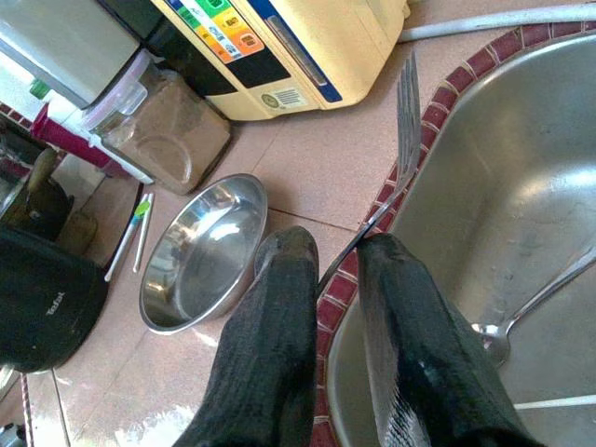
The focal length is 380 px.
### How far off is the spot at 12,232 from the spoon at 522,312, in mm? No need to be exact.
548 mm

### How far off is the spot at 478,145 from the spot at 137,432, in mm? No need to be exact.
381 mm

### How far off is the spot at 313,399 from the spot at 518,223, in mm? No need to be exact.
343 mm

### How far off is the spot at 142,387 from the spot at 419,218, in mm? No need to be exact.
291 mm

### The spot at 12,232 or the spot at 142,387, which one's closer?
the spot at 142,387

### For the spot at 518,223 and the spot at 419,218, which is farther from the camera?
the spot at 518,223

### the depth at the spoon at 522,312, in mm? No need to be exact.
317 mm

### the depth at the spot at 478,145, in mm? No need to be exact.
311 mm

